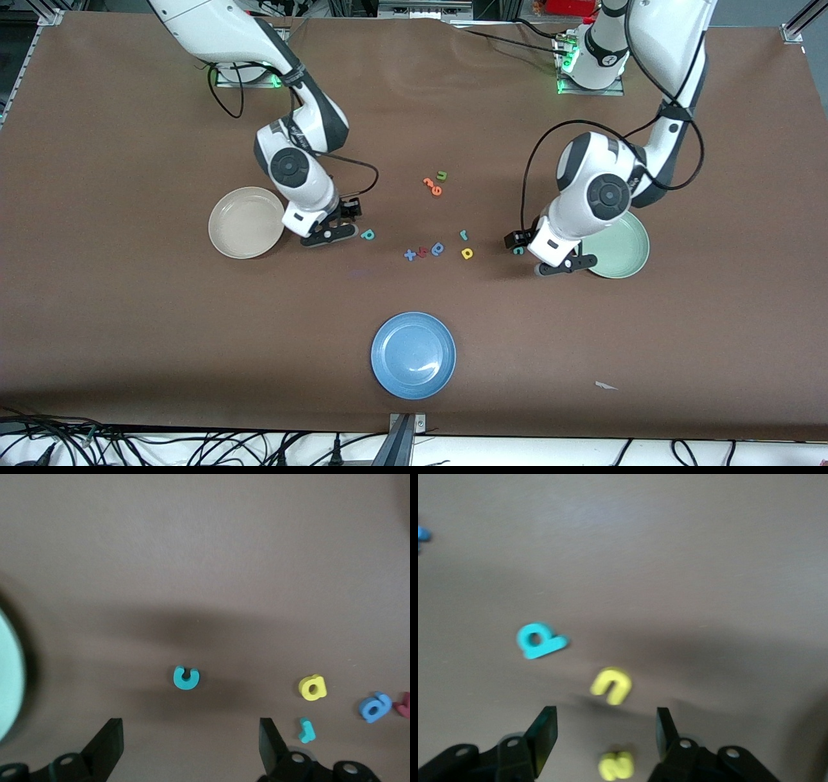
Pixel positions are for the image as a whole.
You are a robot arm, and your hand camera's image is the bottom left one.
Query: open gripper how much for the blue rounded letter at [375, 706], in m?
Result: ~0.035 metres
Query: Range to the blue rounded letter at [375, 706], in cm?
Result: ~26.7 centimetres
